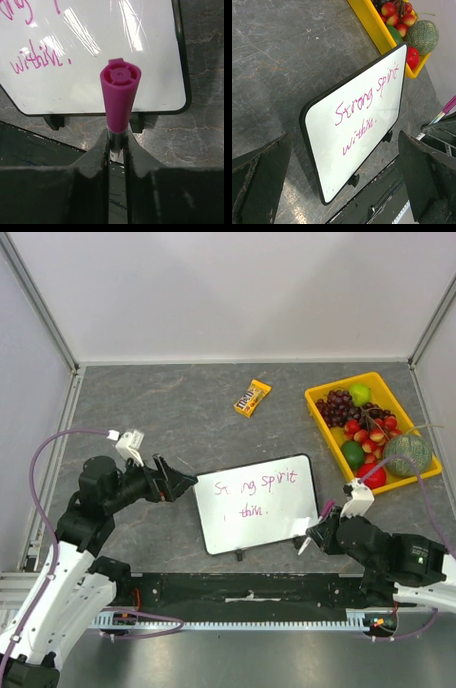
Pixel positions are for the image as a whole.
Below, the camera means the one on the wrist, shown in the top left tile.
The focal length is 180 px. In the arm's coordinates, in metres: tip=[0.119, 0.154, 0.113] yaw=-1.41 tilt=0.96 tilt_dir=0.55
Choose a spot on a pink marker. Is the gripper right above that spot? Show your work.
Pink marker: at (120, 93)
Spot straight below the gripper: (156, 124)
Error right in the image ≈ 0.044 m (measured parallel to the ground, though from here the point appears left of the landing spot)
Error up in the image ≈ 0.026 m
Image right, in the arm's axes = (cos(yaw), sin(yaw)) = (cos(-1.41), sin(-1.41)) = (0.160, -0.987)
Image up, in the arm's axes = (-sin(yaw), cos(yaw)) = (0.987, 0.160)
Move = error right × image right + error up × image up = 0.044 × (0.160, -0.987) + 0.026 × (0.987, 0.160) = (0.033, -0.039) m
New position = tip + move = (0.119, 0.154) + (0.033, -0.039) = (0.152, 0.115) m
Length of the move = √(0.033² + (-0.039)²) = 0.051 m
Lined up (within 0.02 m)? 0.051 ≥ 0.02, so no
